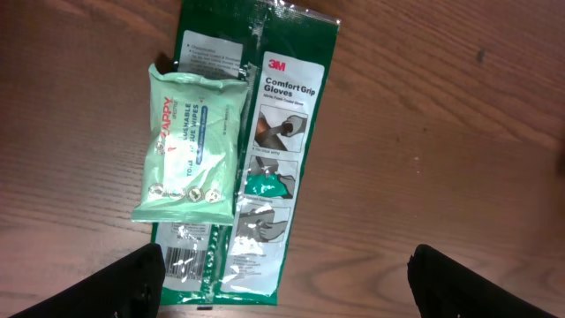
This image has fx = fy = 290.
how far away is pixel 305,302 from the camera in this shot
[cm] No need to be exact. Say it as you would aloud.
thirty-four centimetres
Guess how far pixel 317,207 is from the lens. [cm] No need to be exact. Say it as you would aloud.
thirty-two centimetres
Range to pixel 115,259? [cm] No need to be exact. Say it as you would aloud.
twenty-seven centimetres
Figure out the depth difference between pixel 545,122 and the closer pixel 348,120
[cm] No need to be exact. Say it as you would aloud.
nine centimetres
